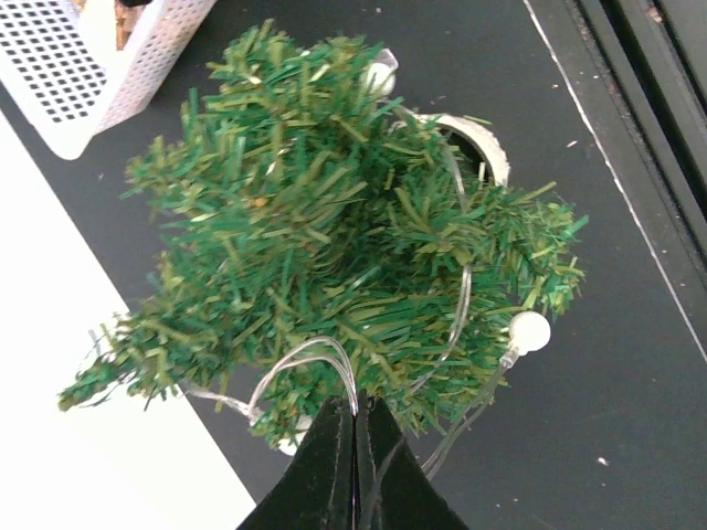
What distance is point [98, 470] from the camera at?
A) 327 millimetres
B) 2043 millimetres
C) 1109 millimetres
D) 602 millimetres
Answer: D) 602 millimetres
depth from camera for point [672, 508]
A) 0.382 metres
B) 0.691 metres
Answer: A) 0.382 metres
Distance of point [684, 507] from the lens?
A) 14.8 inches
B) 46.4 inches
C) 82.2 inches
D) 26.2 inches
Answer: A) 14.8 inches
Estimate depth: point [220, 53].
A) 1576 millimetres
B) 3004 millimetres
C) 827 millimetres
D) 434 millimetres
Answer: D) 434 millimetres
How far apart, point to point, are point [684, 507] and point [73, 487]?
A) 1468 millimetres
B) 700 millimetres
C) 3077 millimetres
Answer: B) 700 millimetres
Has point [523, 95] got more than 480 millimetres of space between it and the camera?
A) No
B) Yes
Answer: A) No
